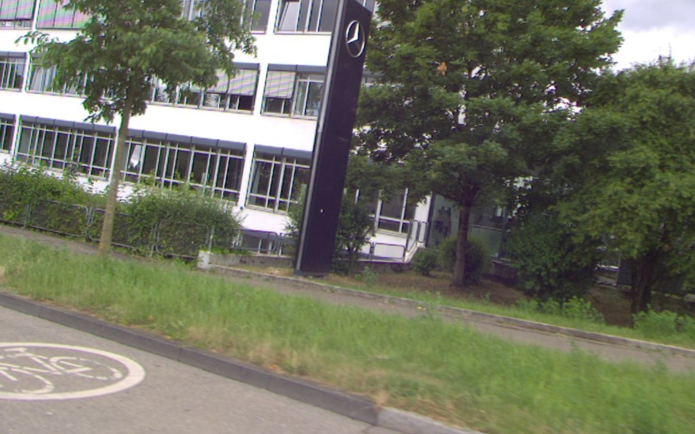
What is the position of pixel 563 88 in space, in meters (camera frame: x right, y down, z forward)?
(5.30, -3.03, 16.01)

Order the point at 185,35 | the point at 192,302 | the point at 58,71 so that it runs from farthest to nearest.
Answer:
the point at 58,71
the point at 185,35
the point at 192,302

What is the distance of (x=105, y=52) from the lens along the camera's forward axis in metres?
9.70

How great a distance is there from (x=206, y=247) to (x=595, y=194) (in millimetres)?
8747

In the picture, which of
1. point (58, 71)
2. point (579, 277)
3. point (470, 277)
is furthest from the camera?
point (470, 277)

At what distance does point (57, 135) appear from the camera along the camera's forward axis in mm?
37722

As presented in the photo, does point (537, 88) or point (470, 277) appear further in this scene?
point (470, 277)

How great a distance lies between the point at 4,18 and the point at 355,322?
41927 mm

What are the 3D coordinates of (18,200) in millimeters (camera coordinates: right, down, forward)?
(-9425, -454, 18884)

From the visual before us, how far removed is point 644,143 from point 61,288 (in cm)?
1169

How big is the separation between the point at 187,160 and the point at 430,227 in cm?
1549

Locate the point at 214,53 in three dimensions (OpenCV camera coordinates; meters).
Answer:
(-2.09, -2.47, 10.27)

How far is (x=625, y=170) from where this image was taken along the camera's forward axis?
535 inches

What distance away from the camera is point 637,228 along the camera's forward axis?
13110 millimetres

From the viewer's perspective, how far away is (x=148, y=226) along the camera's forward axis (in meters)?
16.1

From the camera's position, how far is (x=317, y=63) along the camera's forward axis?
29.0m

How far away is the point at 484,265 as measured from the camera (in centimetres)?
2131

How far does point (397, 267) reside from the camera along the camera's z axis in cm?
2338

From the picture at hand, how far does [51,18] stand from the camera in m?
38.6

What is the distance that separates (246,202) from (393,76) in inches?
547

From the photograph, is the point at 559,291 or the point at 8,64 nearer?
the point at 559,291

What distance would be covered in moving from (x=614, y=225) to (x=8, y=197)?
1642 cm

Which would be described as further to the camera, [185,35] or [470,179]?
[470,179]
